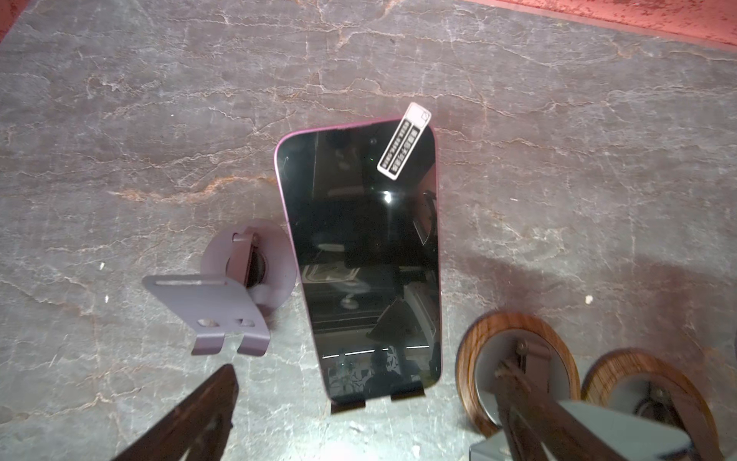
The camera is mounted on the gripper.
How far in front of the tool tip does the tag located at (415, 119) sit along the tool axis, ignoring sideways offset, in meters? 0.055 meters.
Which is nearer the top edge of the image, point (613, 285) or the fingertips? Point (613, 285).
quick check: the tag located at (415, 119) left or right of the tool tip Right.
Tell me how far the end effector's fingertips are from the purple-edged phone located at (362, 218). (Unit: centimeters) 6.1 centimeters.
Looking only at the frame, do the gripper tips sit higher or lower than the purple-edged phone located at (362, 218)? Lower.
